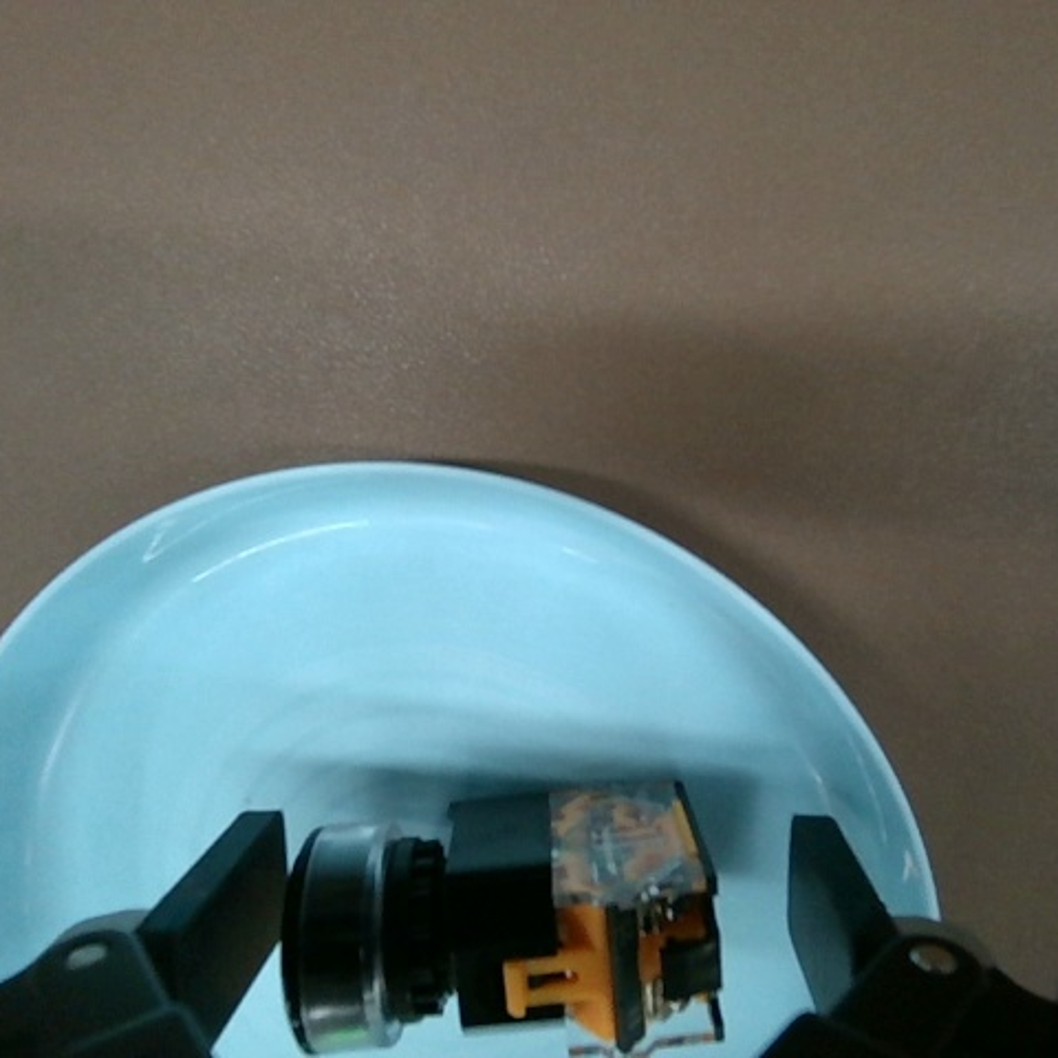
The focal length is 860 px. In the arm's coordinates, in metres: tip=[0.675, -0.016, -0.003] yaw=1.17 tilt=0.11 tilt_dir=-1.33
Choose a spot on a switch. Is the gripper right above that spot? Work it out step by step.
Switch: pixel (585, 915)
Going straight down, the gripper lands at: (537, 861)
Gap right in the picture ≈ 0.012 m
Gap up in the picture ≈ 0.010 m (measured in the arm's xy plane; from this camera angle, the point appears below the landing spot)
Picture right, in the arm's axes = (cos(yaw), sin(yaw)) = (cos(1.17), sin(1.17)) = (0.390, 0.921)
Picture up, in the arm's axes = (-sin(yaw), cos(yaw)) = (-0.921, 0.390)
Move = gap right · picture right + gap up · picture up = 0.012 · (0.390, 0.921) + 0.010 · (-0.921, 0.390) = (-0.005, 0.015) m
Goal = tip + move = (0.675, -0.016) + (-0.005, 0.015) = (0.670, -0.001) m
Length of the move = √((-0.005)² + 0.015²) = 0.016 m
Lined up (within 0.02 m)? 0.016 < 0.02, so yes
